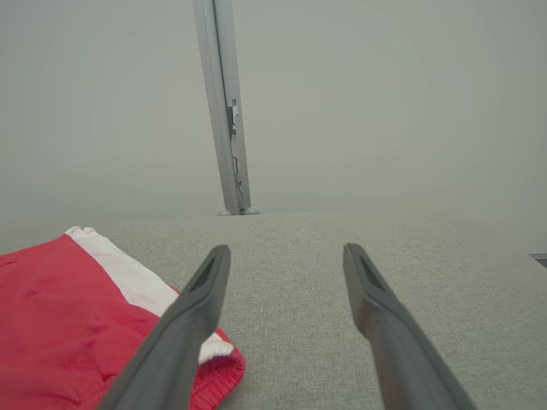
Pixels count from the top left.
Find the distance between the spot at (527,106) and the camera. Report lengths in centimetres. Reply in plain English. It's about 60.9 cm away.
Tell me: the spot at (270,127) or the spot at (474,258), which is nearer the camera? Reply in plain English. The spot at (474,258).
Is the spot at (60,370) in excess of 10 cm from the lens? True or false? true
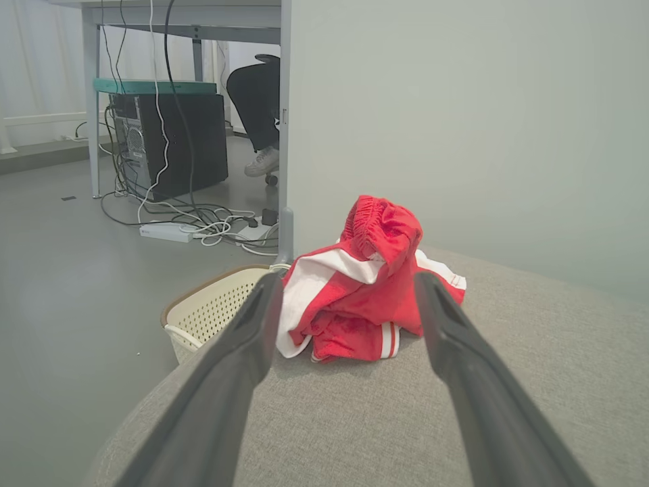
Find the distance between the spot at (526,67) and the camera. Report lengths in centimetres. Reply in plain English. It's about 60.0 cm away.
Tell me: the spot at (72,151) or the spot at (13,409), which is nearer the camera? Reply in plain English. The spot at (13,409).
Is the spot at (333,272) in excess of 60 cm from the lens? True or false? false
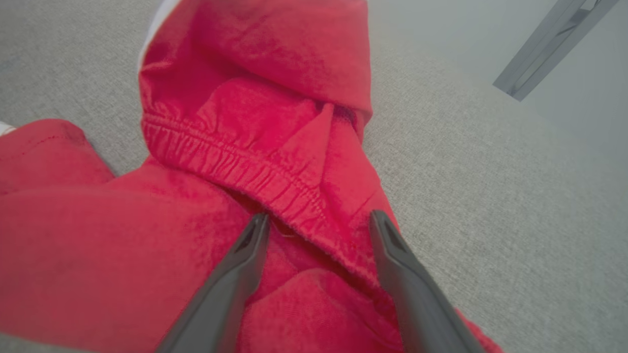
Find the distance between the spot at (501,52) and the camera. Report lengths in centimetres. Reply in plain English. It's about 46.2 cm away.
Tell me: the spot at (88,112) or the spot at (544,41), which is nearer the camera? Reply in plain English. The spot at (88,112).
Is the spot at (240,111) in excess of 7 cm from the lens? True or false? true
